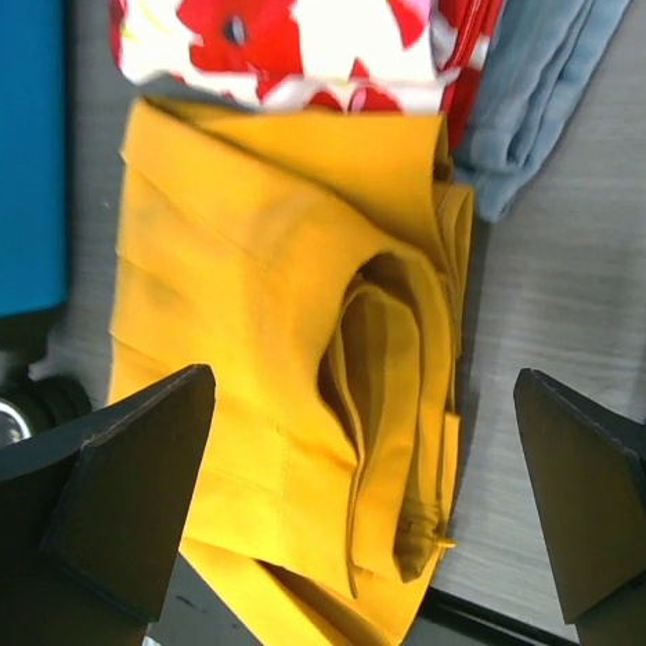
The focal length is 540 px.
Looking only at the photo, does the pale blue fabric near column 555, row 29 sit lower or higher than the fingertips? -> In the photo, the pale blue fabric near column 555, row 29 appears higher than the fingertips.
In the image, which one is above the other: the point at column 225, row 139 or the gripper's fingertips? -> In the image, the point at column 225, row 139 is above the gripper's fingertips.
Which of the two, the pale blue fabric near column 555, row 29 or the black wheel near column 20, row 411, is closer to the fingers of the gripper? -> Of the two candidates, the pale blue fabric and the black wheel near column 20, row 411, the one nearest the TCP is the pale blue fabric.
